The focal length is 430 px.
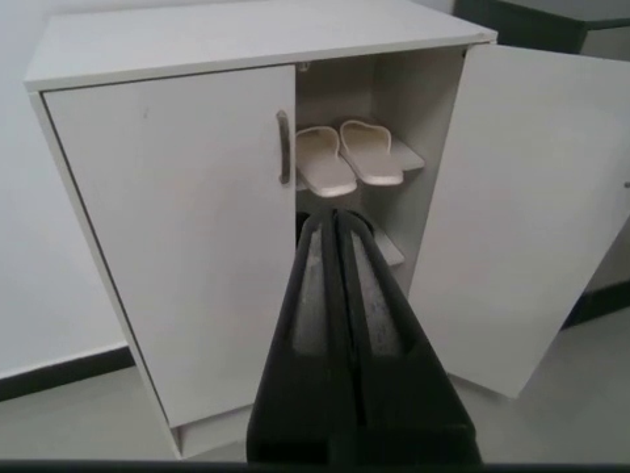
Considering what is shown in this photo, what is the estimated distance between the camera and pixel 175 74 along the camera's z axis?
348mm

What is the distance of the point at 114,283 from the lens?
0.45 m

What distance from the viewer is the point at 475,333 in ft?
2.22

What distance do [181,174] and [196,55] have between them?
0.344 feet

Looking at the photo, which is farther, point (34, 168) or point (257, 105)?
point (34, 168)

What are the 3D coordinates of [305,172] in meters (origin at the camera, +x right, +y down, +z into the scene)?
(-0.013, -0.078, 0.533)

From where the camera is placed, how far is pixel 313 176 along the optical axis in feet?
1.73

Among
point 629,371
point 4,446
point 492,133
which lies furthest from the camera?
point 629,371

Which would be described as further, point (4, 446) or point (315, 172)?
point (4, 446)

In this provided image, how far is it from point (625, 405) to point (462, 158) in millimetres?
722

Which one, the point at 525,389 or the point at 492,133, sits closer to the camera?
the point at 492,133

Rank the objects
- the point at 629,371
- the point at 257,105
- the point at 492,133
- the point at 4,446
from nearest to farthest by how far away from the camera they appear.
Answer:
the point at 257,105
the point at 492,133
the point at 4,446
the point at 629,371

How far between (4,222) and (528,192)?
0.71 metres

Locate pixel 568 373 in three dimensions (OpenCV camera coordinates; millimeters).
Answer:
(533, 288, 924)

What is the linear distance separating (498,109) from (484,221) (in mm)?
146

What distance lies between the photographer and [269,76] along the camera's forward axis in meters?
0.38

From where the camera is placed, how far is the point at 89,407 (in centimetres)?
79.8

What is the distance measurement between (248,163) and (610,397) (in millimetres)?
910

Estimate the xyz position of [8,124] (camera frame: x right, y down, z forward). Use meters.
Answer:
(-0.394, -0.144, 0.541)

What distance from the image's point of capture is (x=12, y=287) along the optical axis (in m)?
0.68

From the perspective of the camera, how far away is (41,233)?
63.8 centimetres

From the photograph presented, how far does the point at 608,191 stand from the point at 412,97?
0.26 meters

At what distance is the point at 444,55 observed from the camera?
503mm
